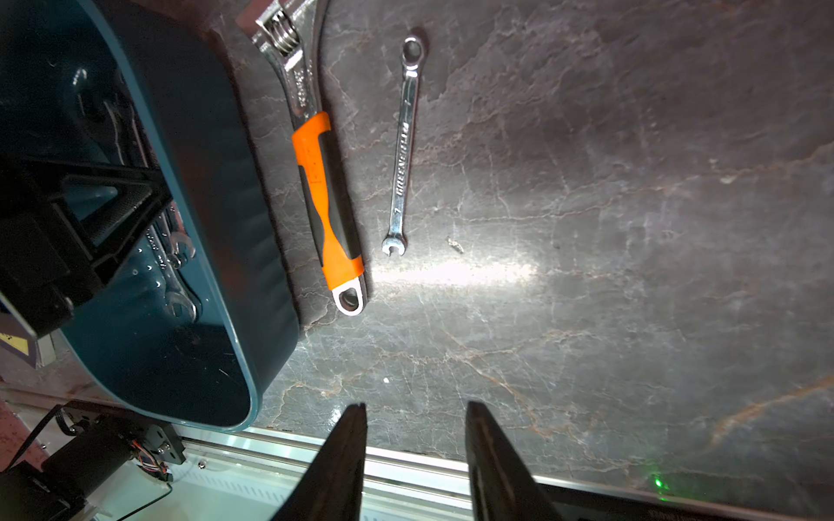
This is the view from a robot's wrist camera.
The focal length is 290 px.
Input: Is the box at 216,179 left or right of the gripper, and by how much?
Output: About 10.4 cm left, I think.
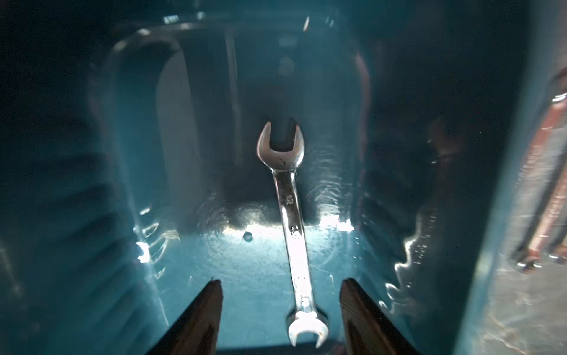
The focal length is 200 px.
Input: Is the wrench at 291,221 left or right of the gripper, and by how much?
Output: About 0.6 cm right, I think.
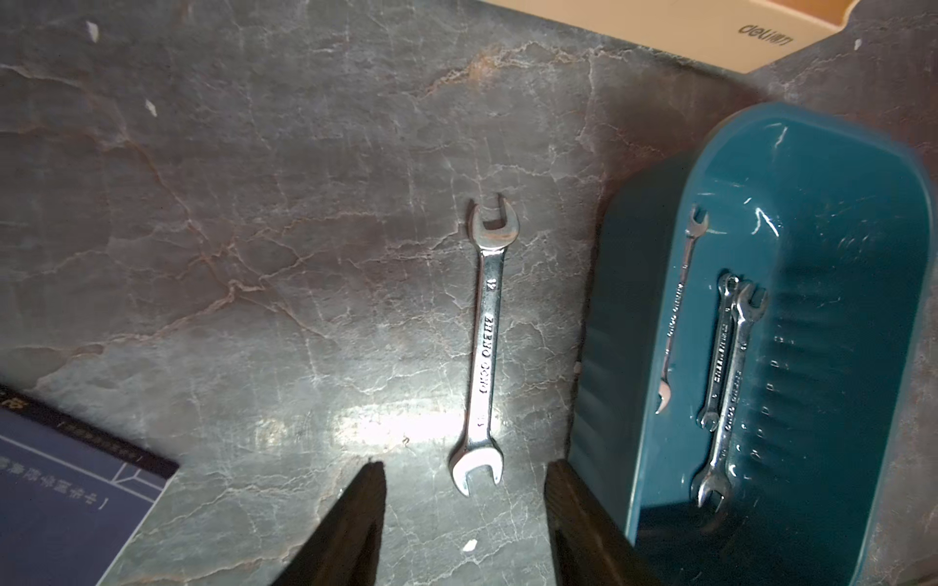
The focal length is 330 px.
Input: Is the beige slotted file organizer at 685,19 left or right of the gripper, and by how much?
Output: About 10.5 cm right, I think.
